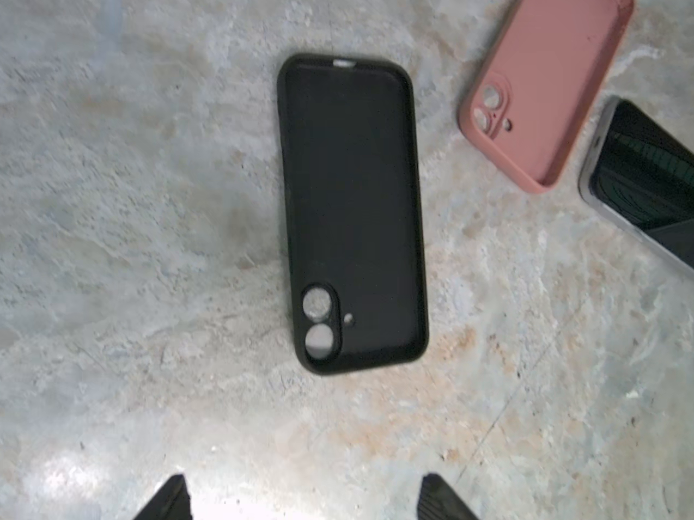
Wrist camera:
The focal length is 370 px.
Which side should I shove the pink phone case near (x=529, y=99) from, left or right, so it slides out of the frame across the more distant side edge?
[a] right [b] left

a

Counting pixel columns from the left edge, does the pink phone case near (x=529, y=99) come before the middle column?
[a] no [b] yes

a

